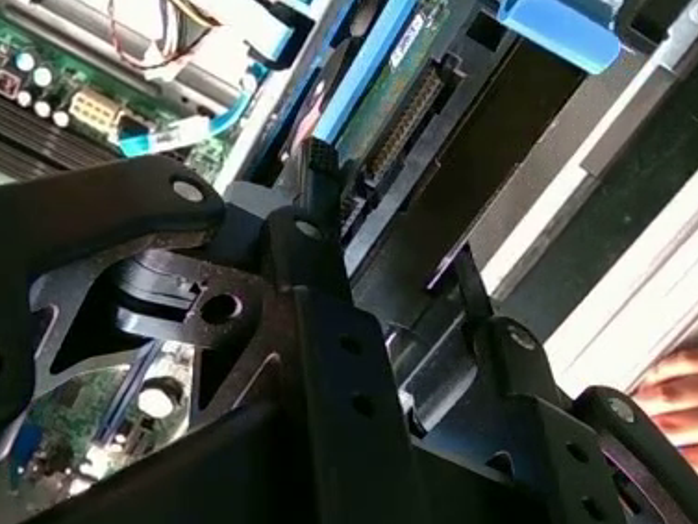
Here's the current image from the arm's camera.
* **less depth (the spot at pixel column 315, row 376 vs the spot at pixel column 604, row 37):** the spot at pixel column 315, row 376
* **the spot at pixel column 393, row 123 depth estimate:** 14.4 cm
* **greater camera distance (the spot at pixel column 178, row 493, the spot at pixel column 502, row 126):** the spot at pixel column 502, row 126
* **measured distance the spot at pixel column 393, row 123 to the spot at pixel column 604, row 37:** 4.1 cm
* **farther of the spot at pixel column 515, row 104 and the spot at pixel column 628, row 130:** the spot at pixel column 628, row 130
